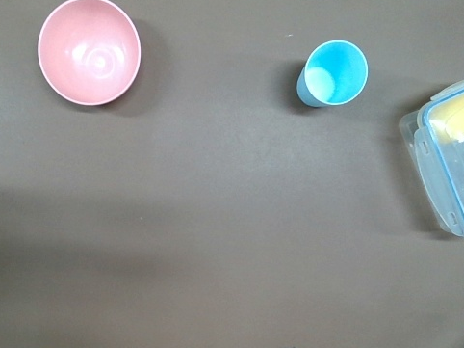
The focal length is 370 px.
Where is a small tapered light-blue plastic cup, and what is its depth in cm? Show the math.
Pixel: (333, 76)
Edge pixels: (332, 40), (332, 105)
Apparent span = 105 - 40 = 65 px
Physical span ≈ 8.4 cm
Distance from the camera = focal length · physical span / apparent span = 370 · 8.4 / 65 = 47.8 cm
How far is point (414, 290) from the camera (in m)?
0.562
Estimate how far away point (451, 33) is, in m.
0.508
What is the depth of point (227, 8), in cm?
50.9
